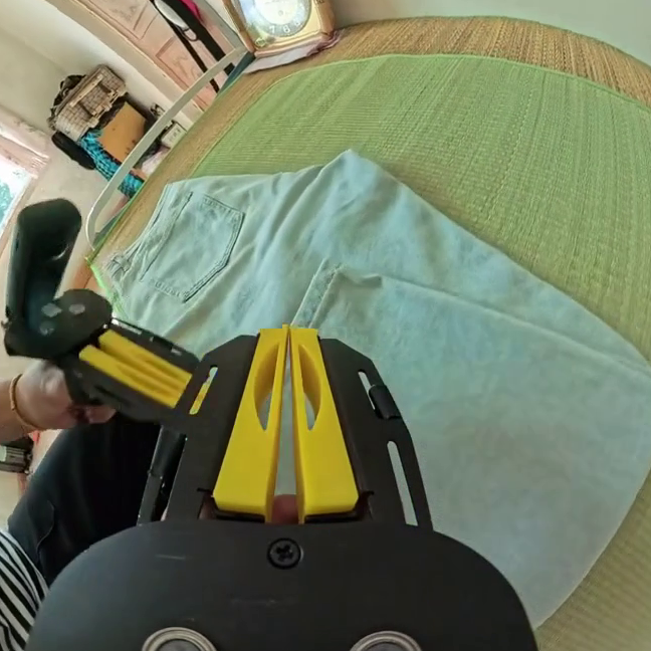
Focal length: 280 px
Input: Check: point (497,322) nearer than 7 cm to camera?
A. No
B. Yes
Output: A
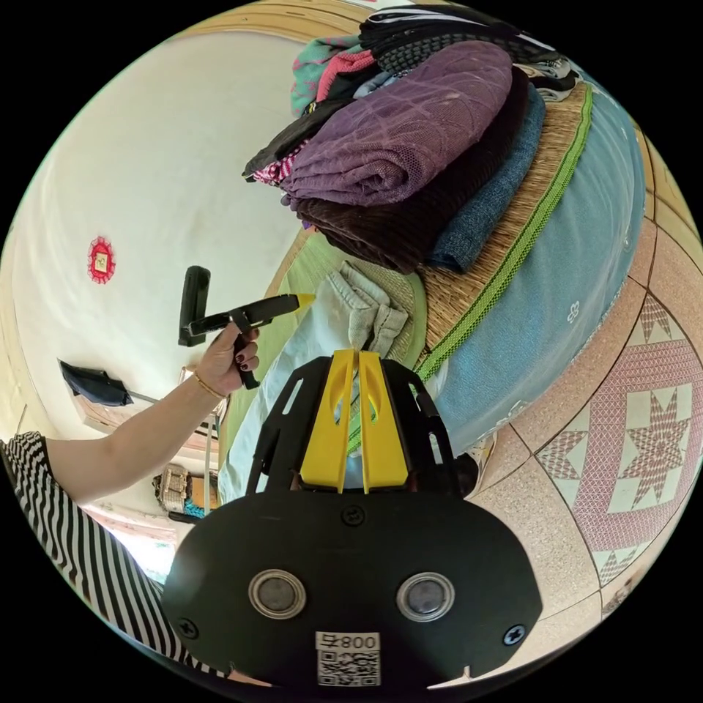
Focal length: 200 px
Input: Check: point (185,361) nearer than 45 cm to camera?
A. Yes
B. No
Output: B
